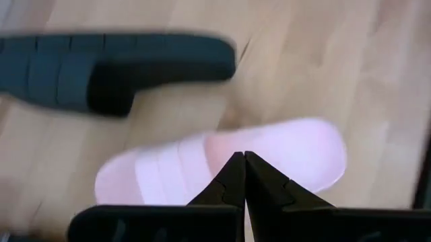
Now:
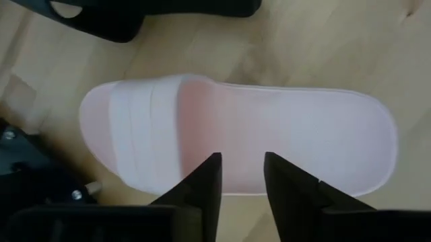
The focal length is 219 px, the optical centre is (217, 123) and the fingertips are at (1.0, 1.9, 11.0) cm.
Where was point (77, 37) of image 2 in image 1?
[67, 123]
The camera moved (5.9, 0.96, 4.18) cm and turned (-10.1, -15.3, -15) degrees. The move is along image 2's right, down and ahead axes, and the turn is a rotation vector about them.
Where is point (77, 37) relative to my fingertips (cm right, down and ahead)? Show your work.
Match in image 1: (67, 123)
Lens distortion: small
With the camera's turn undone = (67, 123) rotated by (10.1, 15.3, 15) degrees = (147, 59)
Parallax in x = 147 - 77 = 70 px
Pixels from centre = 147 - 217 = -70 px
Depth = (focal length · move right - pixels from centre · move ahead) / parallax = (219 · 5.9 - (-70) · 4.18) / 70 = (1292.1 - (-292.6)) / 70 = 1584.7 / 70 = 22.6 cm
Right of the camera ≈ -14.7 cm
Down from the camera ≈ -9.0 cm
From the fingertips = (right, down, depth) - fingertips = (-14.7, -9.0, 22.6) - (1.0, 1.9, 11.0) = (-15.7, -10.9, 11.6) cm
Between the fingers? no
